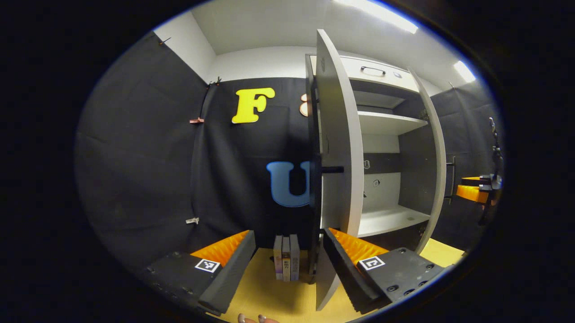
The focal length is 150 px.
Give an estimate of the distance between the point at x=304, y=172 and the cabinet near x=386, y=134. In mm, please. 532 mm
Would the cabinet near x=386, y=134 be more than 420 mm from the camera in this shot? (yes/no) yes
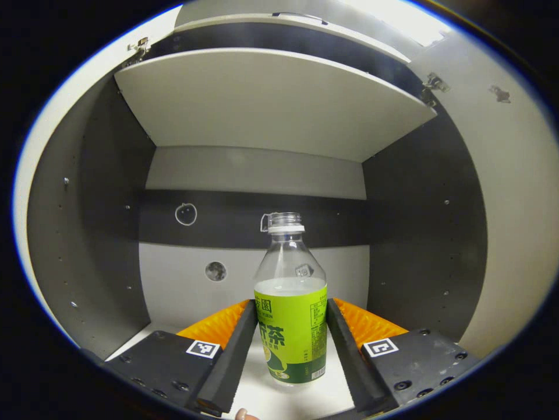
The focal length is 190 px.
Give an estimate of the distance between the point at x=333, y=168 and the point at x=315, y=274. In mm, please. 309 mm
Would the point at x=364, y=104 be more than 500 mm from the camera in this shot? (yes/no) no
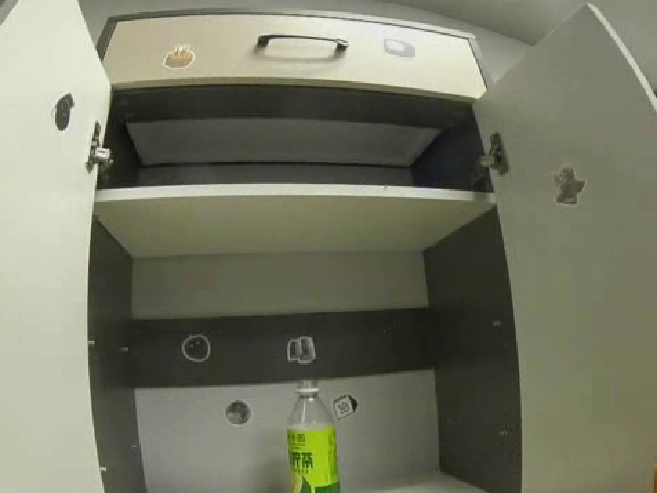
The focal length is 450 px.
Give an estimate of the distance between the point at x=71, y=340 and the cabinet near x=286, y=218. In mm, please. 312 mm
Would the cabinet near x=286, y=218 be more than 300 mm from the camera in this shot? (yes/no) yes
